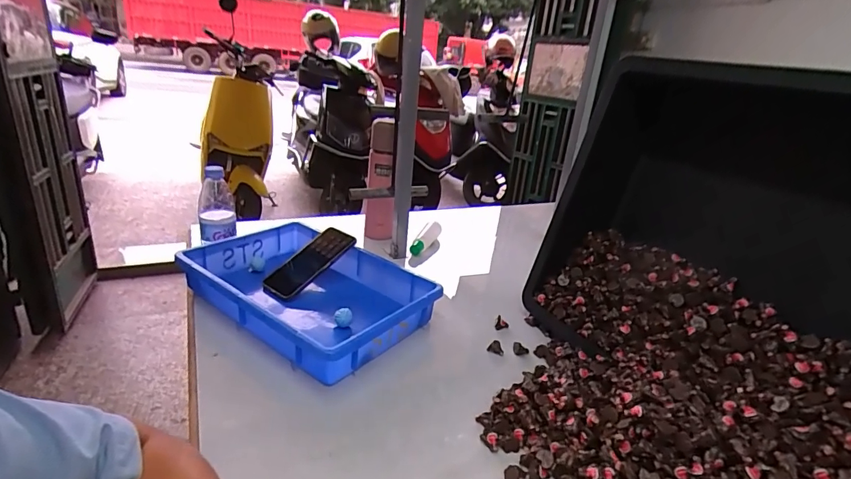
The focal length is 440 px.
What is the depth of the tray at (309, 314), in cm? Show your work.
Edge pixels: (196, 246), (398, 342)
Actual size ~ 36.0 cm
Size in pixels = sqrt((398 - 196)**2 + (342 - 246)**2) = 224 px
Distance = focal length * actual size / size in pixels = 440 * 36.0 / 224 = 70.7 cm
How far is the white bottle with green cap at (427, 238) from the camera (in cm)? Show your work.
Edge pixels: (439, 223), (411, 255)
Actual size ~ 9.4 cm
Size in pixels = sqrt((439 - 411)**2 + (255 - 223)**2) = 43 px
Distance = focal length * actual size / size in pixels = 440 * 9.4 / 43 = 96.2 cm
